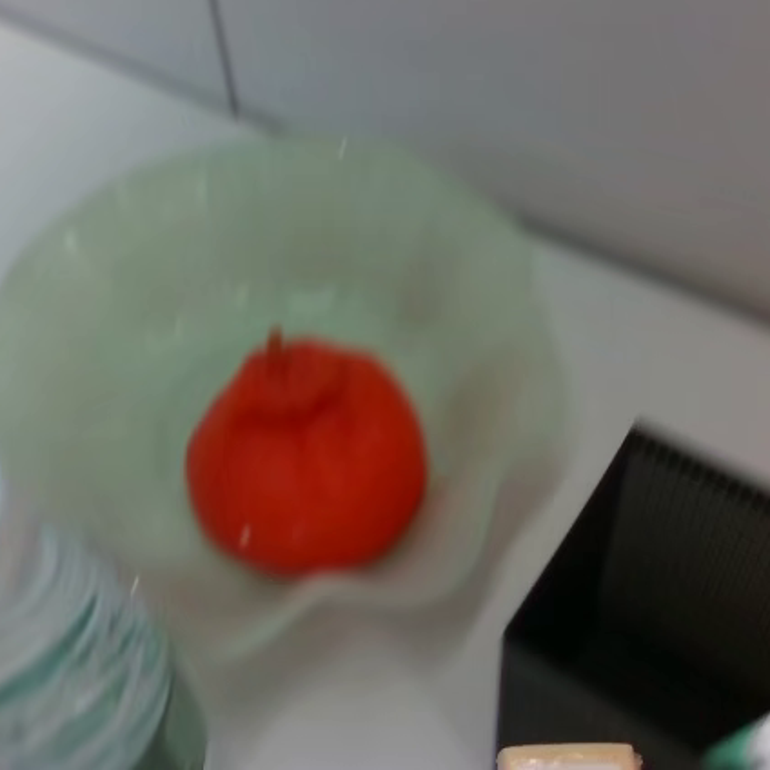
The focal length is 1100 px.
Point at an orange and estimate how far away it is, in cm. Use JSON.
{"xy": [304, 460], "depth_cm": 36.7}
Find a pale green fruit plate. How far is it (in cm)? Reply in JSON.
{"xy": [474, 280], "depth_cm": 41.9}
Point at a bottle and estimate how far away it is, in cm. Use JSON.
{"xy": [20, 660], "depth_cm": 25.0}
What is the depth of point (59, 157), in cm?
55.3
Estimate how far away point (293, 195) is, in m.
0.463
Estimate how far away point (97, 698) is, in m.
0.266
